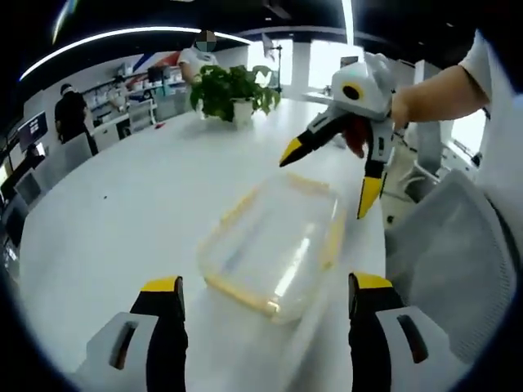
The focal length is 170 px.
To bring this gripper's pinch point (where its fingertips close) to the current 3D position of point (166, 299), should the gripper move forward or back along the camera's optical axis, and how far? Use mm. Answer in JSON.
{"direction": "back", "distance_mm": 57}

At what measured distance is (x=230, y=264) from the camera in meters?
0.21

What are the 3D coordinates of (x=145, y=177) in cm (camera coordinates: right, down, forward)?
(-31.3, -4.8, 37.1)

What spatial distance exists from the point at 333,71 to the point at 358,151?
551.6cm

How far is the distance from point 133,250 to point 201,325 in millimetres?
163

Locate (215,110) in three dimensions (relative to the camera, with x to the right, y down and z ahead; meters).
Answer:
(-0.208, -0.350, 0.627)

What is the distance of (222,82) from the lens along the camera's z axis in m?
0.52

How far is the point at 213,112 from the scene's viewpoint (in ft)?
2.13

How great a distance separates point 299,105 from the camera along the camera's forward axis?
1.38 m

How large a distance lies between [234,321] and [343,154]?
1.737 feet

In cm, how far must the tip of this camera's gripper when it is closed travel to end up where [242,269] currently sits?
9.5

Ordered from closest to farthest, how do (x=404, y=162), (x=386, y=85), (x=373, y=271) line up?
(x=386, y=85) < (x=373, y=271) < (x=404, y=162)

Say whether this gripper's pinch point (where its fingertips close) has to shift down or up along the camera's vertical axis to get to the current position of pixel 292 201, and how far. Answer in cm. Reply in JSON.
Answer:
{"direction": "up", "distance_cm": 4.1}

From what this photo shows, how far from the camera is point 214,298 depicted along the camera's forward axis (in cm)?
17.0

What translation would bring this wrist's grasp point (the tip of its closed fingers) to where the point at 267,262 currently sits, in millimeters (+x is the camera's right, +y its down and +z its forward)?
(4, 36, 91)

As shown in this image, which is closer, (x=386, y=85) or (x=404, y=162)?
(x=386, y=85)

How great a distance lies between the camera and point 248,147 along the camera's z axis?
1.691ft

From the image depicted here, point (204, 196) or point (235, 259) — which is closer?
point (235, 259)

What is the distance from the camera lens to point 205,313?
15.3cm

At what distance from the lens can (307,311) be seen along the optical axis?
0.16 m

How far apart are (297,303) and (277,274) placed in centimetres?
4.6

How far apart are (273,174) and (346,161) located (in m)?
0.24

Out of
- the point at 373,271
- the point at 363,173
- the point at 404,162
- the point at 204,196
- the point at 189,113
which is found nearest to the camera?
the point at 373,271

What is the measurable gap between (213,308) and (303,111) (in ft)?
4.07

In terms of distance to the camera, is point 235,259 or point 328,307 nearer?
point 328,307

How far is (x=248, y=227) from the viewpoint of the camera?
0.26 m

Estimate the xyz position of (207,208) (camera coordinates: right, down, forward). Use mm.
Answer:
(-104, 21, 294)
